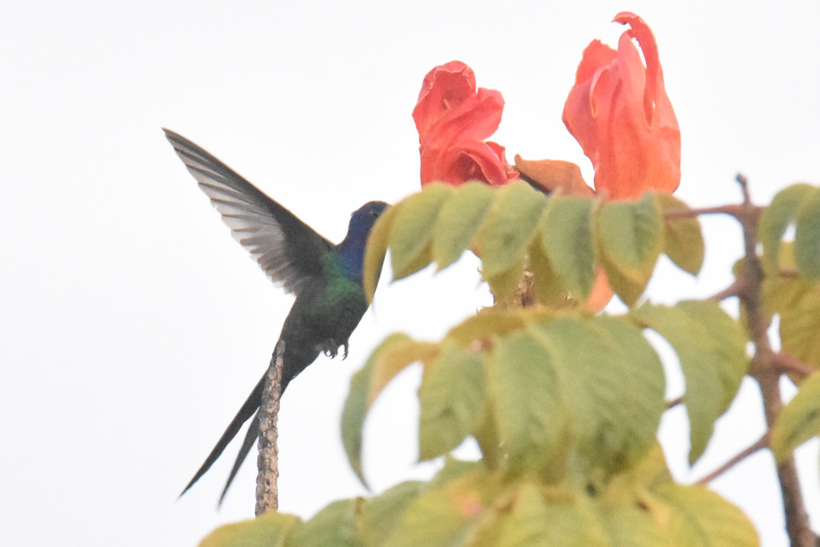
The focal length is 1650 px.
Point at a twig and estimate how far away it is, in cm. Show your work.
Location: (269, 435)
Endpoints: (262, 513), (280, 340)
Apparent span = √((280 - 262)² + (513 - 340)²) = 174 px
Actual span ≈ 7.2 cm
Depth = focal length × actual span / apparent span = 1650 × 7.2 / 174 = 68.3 cm
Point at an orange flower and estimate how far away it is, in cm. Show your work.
Location: (626, 115)
Endpoints: (616, 16), (639, 197)
Apparent span = √((639 - 616)² + (197 - 16)²) = 182 px
Actual span ≈ 7.7 cm
Depth = focal length × actual span / apparent span = 1650 × 7.7 / 182 = 69.8 cm
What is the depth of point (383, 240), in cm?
55.5
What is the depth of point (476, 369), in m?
0.511
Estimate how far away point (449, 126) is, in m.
0.751
